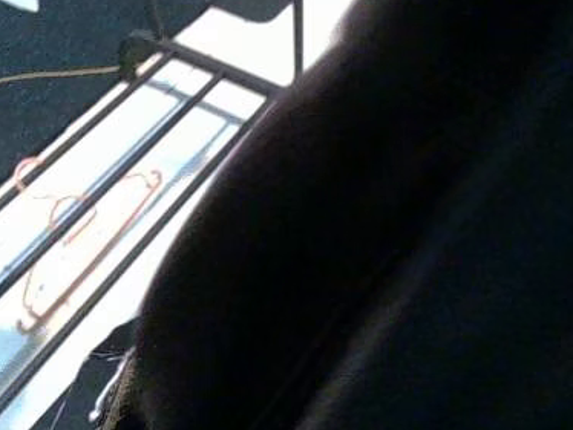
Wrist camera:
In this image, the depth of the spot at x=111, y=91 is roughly 115.1 centimetres.
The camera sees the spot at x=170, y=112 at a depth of 112.5 centimetres.
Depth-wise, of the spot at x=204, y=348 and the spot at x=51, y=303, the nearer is the spot at x=204, y=348.
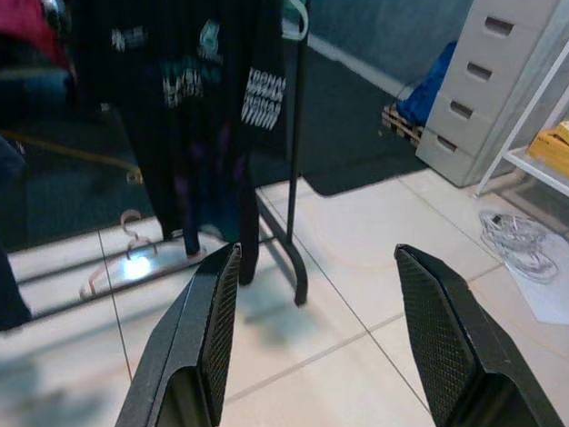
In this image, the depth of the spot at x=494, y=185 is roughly 145.8 centimetres.
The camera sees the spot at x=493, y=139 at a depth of 128.7 centimetres.
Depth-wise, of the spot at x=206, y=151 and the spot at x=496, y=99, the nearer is the spot at x=206, y=151.
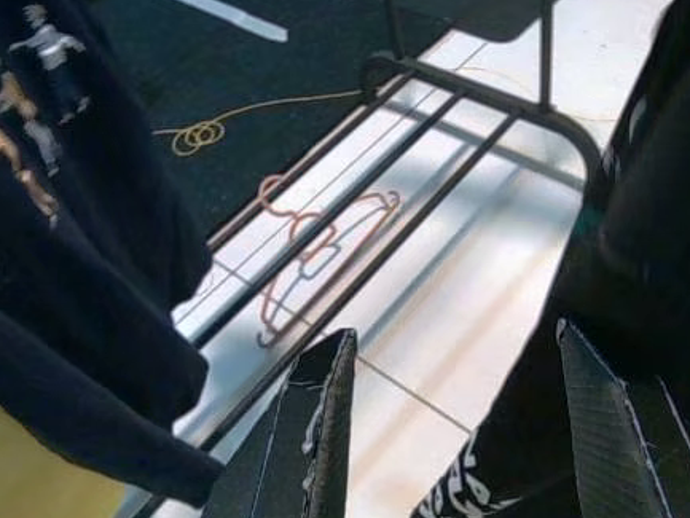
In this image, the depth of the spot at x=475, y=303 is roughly 86.9 centimetres.
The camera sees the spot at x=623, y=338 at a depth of 9.3 centimetres.
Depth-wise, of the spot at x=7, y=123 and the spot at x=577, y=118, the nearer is the spot at x=7, y=123.
